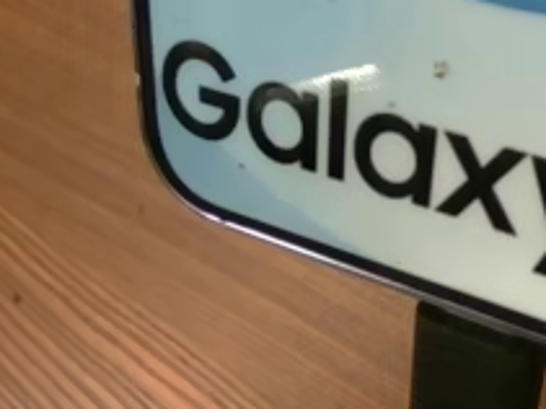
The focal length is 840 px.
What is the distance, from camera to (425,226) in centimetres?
6.6

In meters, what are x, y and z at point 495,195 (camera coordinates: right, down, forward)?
(0.017, -0.001, 0.061)

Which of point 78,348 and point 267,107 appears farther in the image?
point 78,348

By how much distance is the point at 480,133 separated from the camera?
0.060 m

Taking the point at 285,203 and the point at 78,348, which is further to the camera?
the point at 78,348

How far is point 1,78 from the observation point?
0.489 metres

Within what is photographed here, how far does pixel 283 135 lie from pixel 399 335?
0.917 ft

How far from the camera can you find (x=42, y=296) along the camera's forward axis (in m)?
0.442

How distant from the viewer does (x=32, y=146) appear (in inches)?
18.40

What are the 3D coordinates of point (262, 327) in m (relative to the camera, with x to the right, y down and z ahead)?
(-0.003, 0.054, 0.374)

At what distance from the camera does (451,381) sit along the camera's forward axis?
79 millimetres

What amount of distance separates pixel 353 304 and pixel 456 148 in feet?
0.969

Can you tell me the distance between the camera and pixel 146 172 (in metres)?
0.426

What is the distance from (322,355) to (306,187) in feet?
0.959

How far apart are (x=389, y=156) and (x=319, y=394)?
11.78 inches

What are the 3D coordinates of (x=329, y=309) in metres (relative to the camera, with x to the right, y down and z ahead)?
(0.025, 0.044, 0.358)

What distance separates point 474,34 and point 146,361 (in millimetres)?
361

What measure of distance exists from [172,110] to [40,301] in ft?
1.258

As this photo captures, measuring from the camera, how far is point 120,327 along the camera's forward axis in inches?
16.29

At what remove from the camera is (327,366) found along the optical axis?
0.353 m
